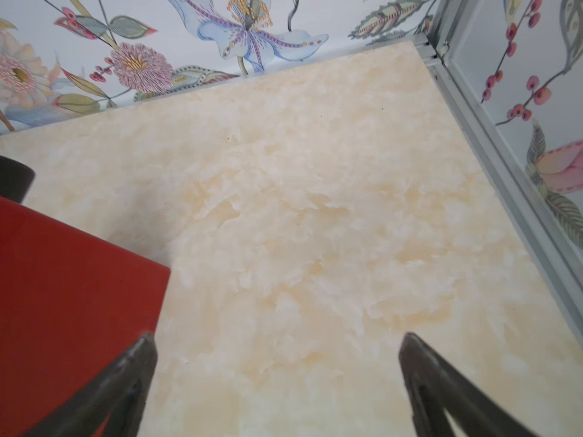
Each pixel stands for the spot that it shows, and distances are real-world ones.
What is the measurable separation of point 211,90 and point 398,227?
1.099 ft

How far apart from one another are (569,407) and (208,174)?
1.257ft

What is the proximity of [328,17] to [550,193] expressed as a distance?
0.345m

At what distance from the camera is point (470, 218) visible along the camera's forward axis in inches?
10.32

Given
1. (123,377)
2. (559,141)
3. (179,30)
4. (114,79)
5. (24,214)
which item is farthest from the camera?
(114,79)

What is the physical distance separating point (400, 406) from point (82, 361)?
0.800 ft

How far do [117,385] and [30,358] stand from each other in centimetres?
13.6

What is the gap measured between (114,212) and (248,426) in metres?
0.280

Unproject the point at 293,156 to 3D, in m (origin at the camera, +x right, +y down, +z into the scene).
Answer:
(0.001, -0.075, 0.317)

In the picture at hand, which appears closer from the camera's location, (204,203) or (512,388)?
(512,388)

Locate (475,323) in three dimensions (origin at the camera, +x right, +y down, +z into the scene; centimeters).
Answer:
(15.7, 8.4, 22.6)

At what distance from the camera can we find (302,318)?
241 mm

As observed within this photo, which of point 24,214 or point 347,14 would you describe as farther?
point 347,14

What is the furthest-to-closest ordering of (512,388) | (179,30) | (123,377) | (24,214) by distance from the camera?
(179,30), (512,388), (24,214), (123,377)

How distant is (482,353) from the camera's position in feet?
0.712

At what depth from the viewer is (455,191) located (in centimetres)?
27.5

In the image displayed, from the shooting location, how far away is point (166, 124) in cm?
36.6

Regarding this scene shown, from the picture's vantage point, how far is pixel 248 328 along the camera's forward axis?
242 mm

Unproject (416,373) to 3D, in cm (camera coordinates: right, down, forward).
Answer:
(4.3, 5.0, 9.1)

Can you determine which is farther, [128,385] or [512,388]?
[512,388]

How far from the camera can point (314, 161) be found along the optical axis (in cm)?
31.0

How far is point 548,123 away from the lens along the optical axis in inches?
11.23

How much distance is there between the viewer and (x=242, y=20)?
333 millimetres
